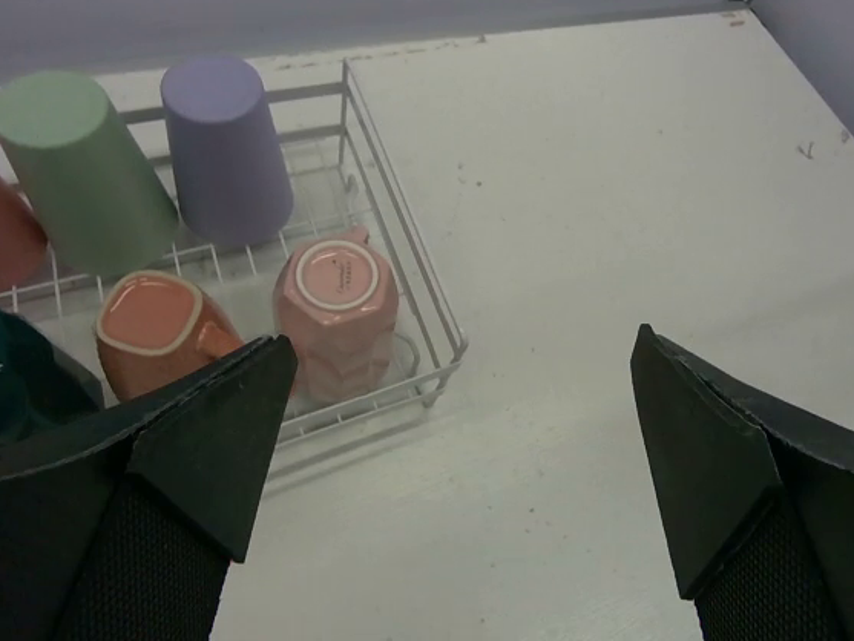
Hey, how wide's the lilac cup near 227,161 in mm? 70
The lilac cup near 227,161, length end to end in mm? 139
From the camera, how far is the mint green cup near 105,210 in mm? 381
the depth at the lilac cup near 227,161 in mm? 390
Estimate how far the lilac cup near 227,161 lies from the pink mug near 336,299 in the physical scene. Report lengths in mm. 131
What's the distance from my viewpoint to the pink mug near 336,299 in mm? 342
